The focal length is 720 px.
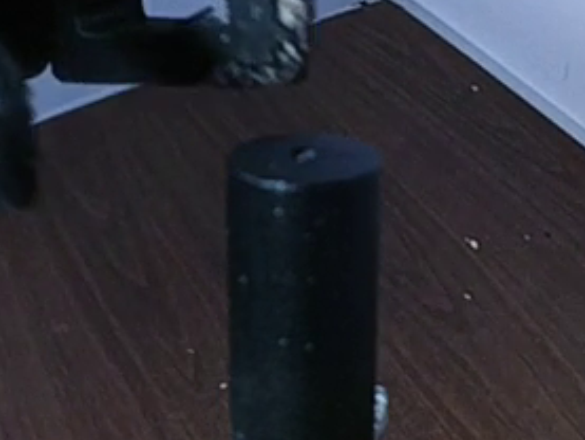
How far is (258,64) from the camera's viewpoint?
99mm

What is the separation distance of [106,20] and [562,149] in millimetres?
608

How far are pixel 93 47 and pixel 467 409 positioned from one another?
42.7cm

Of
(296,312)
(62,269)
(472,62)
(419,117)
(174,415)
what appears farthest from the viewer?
(472,62)

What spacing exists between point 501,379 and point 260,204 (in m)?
0.484

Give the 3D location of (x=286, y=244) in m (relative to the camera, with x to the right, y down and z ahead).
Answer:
(-0.001, 0.002, 0.062)

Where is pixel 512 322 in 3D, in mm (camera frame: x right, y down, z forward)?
(169, 82, 538)

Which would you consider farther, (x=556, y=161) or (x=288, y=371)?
(x=556, y=161)

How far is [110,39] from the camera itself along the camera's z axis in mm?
128

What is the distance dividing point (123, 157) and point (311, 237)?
2.097ft

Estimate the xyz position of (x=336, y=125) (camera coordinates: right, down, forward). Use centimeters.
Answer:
(4.3, -9.2, 69.6)

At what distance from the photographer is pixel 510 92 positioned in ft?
2.386

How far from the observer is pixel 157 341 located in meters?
0.538

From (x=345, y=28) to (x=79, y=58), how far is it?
709 millimetres

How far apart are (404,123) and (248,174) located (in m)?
0.651

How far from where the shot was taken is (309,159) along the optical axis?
0.212 feet

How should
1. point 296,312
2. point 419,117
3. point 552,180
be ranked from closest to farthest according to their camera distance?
point 296,312 < point 552,180 < point 419,117

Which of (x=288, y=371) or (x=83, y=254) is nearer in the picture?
(x=288, y=371)

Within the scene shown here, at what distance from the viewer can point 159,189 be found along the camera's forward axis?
646 millimetres

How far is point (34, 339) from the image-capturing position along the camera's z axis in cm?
53.8

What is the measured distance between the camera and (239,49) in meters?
0.100

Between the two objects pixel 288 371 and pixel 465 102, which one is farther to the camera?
pixel 465 102

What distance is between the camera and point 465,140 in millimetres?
676
